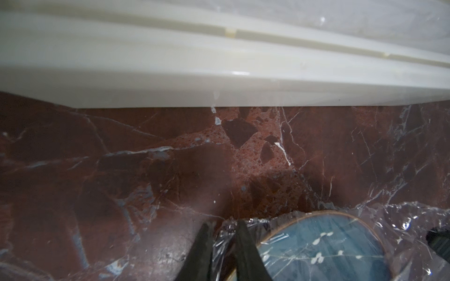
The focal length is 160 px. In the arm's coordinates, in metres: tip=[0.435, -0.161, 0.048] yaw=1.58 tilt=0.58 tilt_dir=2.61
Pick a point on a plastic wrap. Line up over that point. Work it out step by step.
Plastic wrap: pixel (397, 226)
Spot straight below the gripper: (210, 206)
Offset right in the image ≈ 0.255 m
Offset up in the image ≈ -0.055 m
Image right, in the arm's axes = (cos(yaw), sin(yaw)) = (cos(1.58), sin(1.58)) = (-0.009, 1.000)
Image up, in the arm's axes = (-sin(yaw), cos(yaw)) = (-1.000, -0.009)
Move = offset right × image right + offset up × image up = 0.255 × (-0.009, 1.000) + (-0.055) × (-1.000, -0.009) = (0.053, 0.255) m
Target = tip + move = (0.435, -0.161) + (0.053, 0.255) = (0.488, 0.094) m
Distance to move = √(0.053² + 0.255²) = 0.260 m
Lined up before moving (within 0.02 m)? 0.260 ≥ 0.02, so no
